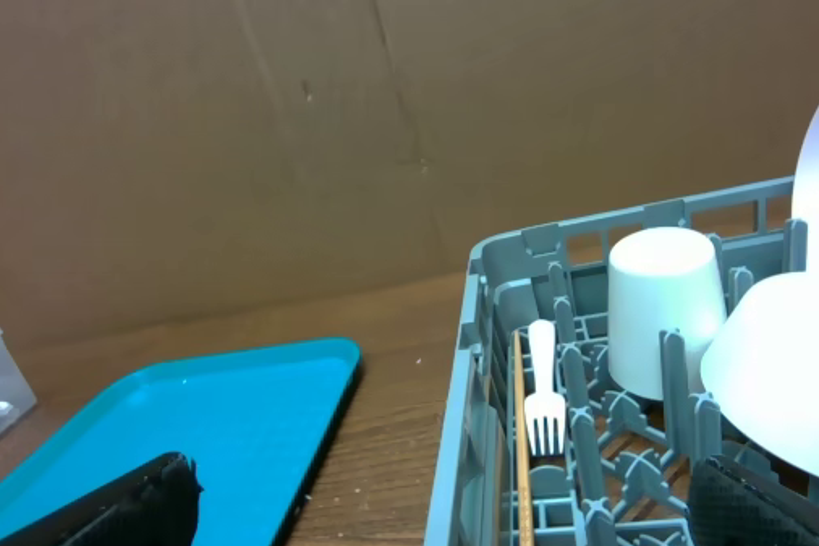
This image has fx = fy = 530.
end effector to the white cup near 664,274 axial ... 19.2 centimetres
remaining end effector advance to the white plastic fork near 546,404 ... 19.9 centimetres
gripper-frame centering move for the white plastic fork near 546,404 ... 6.4 centimetres to the right, 13.1 centimetres down
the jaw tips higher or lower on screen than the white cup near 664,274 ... lower
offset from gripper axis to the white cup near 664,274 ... 12.0 centimetres to the right, 4.0 centimetres down
